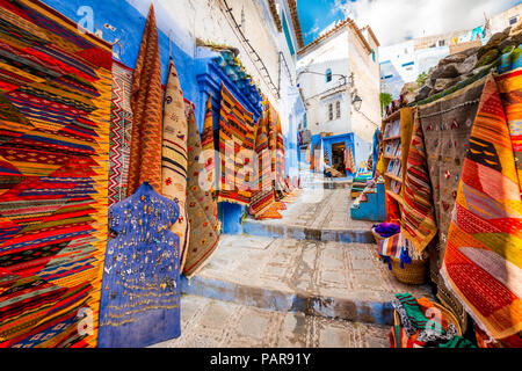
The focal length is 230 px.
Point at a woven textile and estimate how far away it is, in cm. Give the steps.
Location: (447, 171)
Opposite edges: (451, 94), (461, 324)
Size in pixels = sqrt((461 - 451)^2 + (324 - 94)^2) = 230 px
True size: about 171.9 cm
Depth = focal length * true size / size in pixels = 230 * 171.9 / 230 = 171.9 cm
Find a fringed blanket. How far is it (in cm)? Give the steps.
Location: (175, 153)
Opposite edges: (171, 58), (182, 267)
Size in pixels = sqrt((182 - 171)^2 + (267 - 58)^2) = 209 px
True size: about 184.0 cm
Depth = focal length * true size / size in pixels = 230 * 184.0 / 209 = 202.5 cm
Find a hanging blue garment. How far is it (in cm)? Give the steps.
Location: (140, 273)
Opposite edges: (135, 347), (147, 183)
Size in pixels = sqrt((147 - 135)^2 + (347 - 183)^2) = 164 px
True size: about 117.6 cm
Depth = focal length * true size / size in pixels = 230 * 117.6 / 164 = 164.9 cm
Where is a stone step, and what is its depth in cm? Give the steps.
Location: (302, 277)
Opposite edges: (183, 277), (429, 291)
Size in pixels = sqrt((429 - 183)^2 + (291 - 277)^2) = 246 px
True size: about 233.5 cm
Depth = focal length * true size / size in pixels = 230 * 233.5 / 246 = 218.3 cm
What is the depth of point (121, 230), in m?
1.56
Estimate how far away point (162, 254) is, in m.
1.73
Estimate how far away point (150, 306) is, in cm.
163.4
